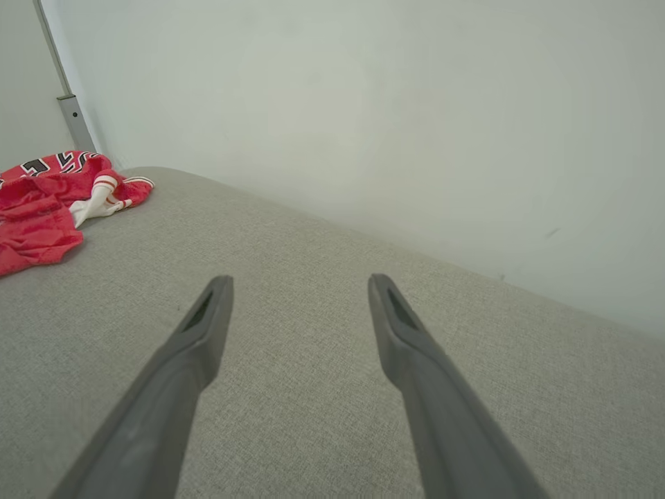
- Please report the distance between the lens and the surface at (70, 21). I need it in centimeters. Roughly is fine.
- Roughly 70cm
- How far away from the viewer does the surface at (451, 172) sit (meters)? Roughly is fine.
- Roughly 0.46m
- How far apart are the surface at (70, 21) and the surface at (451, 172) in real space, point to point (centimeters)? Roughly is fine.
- Roughly 89cm
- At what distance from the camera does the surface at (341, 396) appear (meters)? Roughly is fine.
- Roughly 0.22m
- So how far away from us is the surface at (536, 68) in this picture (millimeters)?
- Roughly 358mm
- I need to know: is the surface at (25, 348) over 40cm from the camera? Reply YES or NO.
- NO
